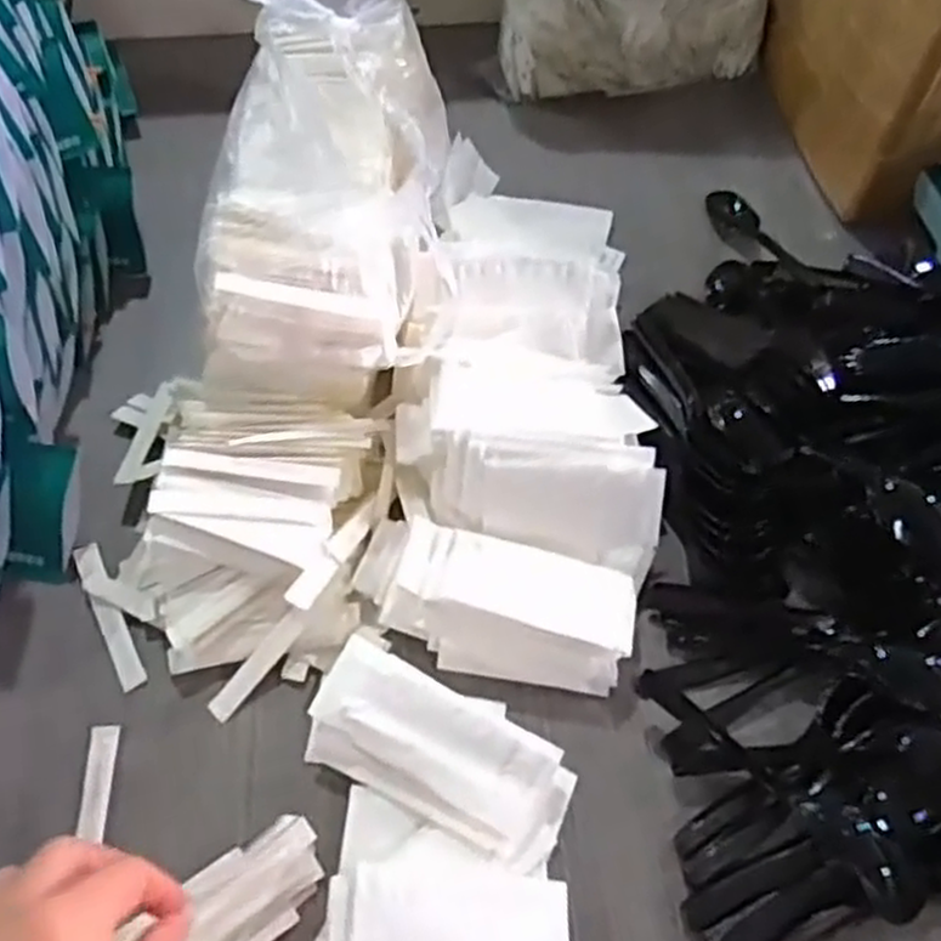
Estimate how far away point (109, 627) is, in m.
0.505
